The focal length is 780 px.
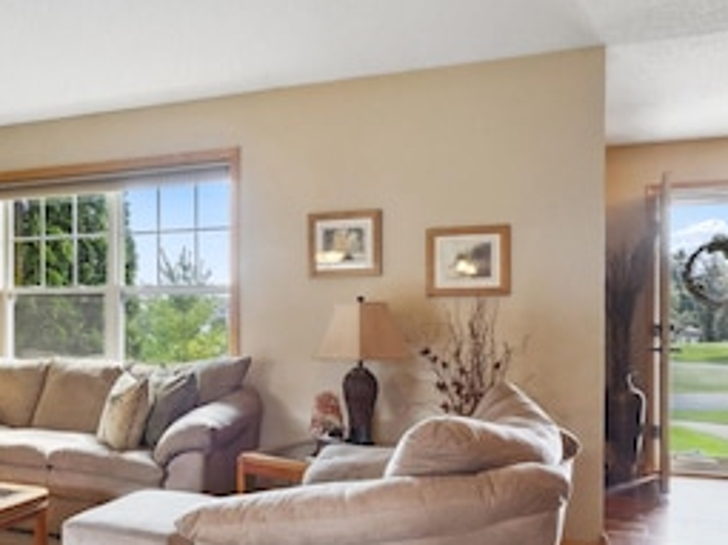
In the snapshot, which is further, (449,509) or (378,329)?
(378,329)

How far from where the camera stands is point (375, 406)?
4146mm

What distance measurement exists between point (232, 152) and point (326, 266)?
0.89 m

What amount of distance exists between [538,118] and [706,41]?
809 millimetres

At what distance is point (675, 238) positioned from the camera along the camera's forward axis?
6.39m

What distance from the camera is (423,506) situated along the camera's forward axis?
183 cm

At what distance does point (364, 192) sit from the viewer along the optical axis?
4.42m

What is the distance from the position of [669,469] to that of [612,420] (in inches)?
22.4

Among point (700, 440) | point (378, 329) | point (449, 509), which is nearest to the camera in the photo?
point (449, 509)

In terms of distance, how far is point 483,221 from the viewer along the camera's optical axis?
13.9ft

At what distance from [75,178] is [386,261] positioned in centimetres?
208

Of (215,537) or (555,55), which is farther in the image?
(555,55)

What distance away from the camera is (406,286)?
4342 millimetres

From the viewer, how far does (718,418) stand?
639 centimetres

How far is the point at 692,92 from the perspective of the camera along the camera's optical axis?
504cm

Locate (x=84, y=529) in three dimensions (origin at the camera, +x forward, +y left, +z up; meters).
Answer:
(2.39, 0.93, -0.85)

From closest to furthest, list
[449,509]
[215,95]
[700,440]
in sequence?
[449,509] < [215,95] < [700,440]

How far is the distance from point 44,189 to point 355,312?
2426mm

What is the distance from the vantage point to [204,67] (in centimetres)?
431

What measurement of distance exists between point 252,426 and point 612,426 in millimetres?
2598

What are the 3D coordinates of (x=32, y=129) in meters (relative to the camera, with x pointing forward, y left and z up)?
(4.92, 2.23, 0.96)

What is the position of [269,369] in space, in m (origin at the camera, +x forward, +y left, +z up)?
(4.47, 0.58, -0.57)

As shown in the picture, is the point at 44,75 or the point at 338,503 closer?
the point at 338,503
